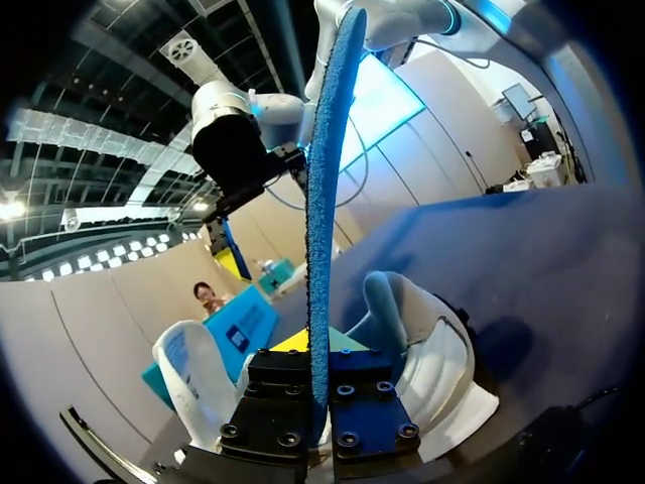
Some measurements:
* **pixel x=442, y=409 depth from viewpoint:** 0.069 metres
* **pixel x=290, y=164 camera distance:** 0.207 metres
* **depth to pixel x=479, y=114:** 1.569 metres
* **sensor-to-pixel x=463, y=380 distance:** 0.074 metres
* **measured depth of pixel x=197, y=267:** 2.349 metres
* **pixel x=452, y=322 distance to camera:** 0.087 metres
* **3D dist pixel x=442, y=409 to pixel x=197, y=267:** 2.796 metres
